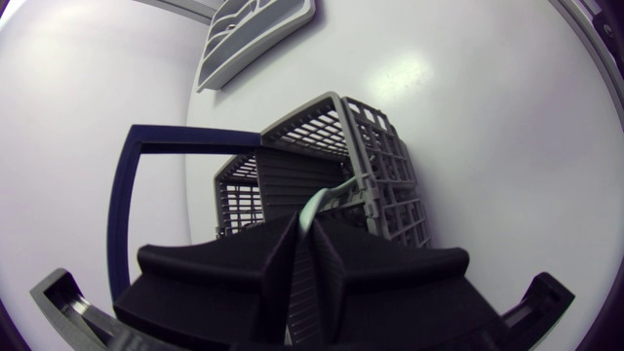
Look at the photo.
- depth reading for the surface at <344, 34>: 0.260 metres.
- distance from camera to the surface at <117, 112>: 0.533 metres.
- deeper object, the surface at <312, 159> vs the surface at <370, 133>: The surface at <312, 159>.
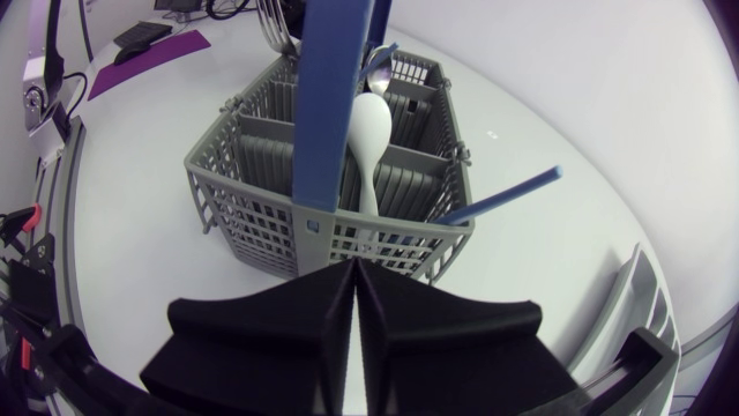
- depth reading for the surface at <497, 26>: 0.502 metres.
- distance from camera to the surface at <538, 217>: 0.298 metres.
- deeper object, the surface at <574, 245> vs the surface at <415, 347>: The surface at <574, 245>.
